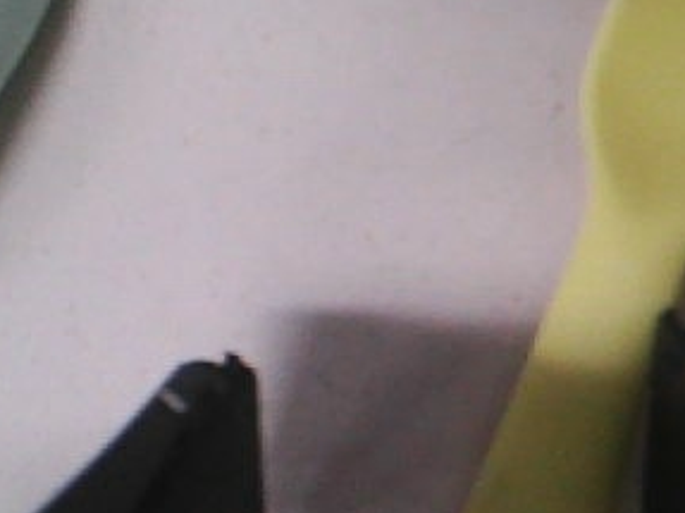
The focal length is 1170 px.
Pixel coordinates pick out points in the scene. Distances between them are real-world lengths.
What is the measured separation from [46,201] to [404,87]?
4.9 cm

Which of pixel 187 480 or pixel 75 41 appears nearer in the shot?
pixel 187 480

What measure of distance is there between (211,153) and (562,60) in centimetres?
4.5

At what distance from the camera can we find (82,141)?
15.4 cm

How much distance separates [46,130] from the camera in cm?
15.5

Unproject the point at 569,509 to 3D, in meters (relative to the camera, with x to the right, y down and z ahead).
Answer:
(0.023, 0.026, 0.124)

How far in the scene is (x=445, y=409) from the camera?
0.454 ft

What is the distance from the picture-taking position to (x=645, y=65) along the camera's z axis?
12.5 centimetres

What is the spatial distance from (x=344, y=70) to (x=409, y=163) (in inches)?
0.57

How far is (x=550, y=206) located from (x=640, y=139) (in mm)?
16

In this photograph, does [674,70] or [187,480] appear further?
[674,70]

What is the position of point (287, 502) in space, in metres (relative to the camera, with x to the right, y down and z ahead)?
(-0.006, 0.028, 0.142)

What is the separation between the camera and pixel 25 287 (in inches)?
6.09

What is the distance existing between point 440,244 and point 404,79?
21 mm

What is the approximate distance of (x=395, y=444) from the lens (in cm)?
14.0

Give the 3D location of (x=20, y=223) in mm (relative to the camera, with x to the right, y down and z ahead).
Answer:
(-41, -5, 156)

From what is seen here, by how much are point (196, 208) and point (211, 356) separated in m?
0.018

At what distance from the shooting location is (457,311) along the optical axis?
0.140 metres

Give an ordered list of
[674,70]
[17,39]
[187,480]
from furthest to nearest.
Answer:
[17,39] → [674,70] → [187,480]

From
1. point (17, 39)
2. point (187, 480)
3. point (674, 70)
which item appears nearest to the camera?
point (187, 480)

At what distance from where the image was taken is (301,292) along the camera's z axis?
14.5 cm

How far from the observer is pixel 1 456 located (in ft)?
0.506
